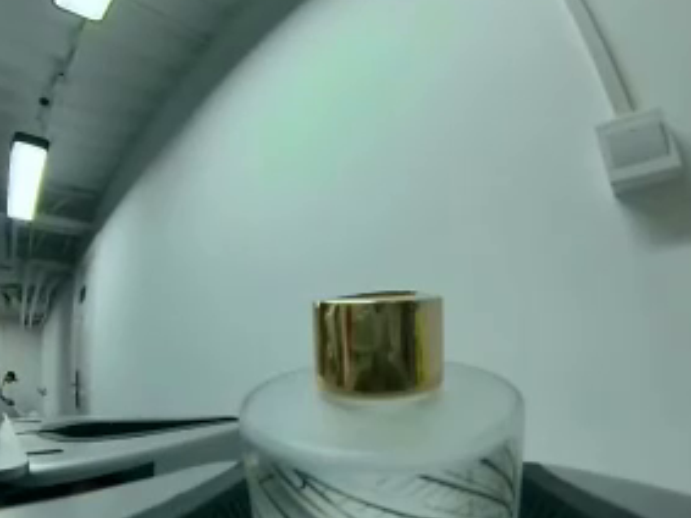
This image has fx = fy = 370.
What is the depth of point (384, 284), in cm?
62.4
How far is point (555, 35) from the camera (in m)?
0.475
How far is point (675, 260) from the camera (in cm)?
35.7
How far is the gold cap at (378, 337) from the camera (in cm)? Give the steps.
True size: about 2.3 cm
Edges: (378, 291), (378, 399)
Apparent size = 399 - 291 = 108 px
Distance = focal length * true size / apparent size = 370 * 2.3 / 108 = 7.9 cm
